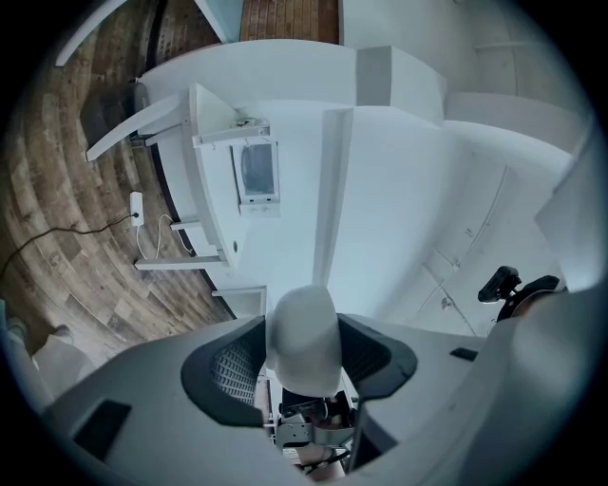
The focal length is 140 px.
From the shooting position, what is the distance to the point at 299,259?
4.961 feet

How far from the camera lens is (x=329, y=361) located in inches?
3.32

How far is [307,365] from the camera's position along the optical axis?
0.273 ft

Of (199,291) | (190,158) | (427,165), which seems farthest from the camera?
(199,291)

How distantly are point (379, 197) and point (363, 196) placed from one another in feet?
0.501

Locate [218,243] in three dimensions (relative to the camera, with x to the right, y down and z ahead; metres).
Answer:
(-0.382, 0.004, 0.585)

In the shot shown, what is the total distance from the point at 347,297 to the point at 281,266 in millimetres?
1043

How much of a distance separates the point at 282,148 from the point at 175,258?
3.184 feet

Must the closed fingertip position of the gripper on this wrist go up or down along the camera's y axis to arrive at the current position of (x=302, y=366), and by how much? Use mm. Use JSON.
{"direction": "down", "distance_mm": 36}

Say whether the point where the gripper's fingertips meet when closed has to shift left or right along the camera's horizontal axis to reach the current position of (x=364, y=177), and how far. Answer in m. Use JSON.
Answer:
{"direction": "right", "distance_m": 0.426}

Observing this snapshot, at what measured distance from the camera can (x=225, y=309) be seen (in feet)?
6.262

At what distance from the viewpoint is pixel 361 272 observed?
1575 mm

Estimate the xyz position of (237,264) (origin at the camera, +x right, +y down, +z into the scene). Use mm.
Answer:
(-343, 113, 697)

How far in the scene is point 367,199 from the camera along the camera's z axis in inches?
40.82

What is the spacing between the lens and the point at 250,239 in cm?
127.0

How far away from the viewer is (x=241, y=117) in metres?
0.705

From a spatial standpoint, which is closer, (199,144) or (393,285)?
(199,144)

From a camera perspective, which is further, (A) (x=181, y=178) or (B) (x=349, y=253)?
(B) (x=349, y=253)

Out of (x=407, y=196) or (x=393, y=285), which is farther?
(x=393, y=285)

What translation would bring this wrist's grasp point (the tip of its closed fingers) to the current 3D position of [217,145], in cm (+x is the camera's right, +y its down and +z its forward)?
(-26.6, -34.4, 23.1)

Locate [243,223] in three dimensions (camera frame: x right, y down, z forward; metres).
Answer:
(-0.388, -0.125, 0.886)

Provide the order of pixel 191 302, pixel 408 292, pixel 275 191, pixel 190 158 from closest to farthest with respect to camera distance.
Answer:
1. pixel 190 158
2. pixel 275 191
3. pixel 191 302
4. pixel 408 292

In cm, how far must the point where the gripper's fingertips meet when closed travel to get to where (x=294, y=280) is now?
165.0

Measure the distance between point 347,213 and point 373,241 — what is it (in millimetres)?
471

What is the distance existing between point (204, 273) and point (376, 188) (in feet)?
6.267

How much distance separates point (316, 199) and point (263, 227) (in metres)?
0.513

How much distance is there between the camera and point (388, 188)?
3.275ft
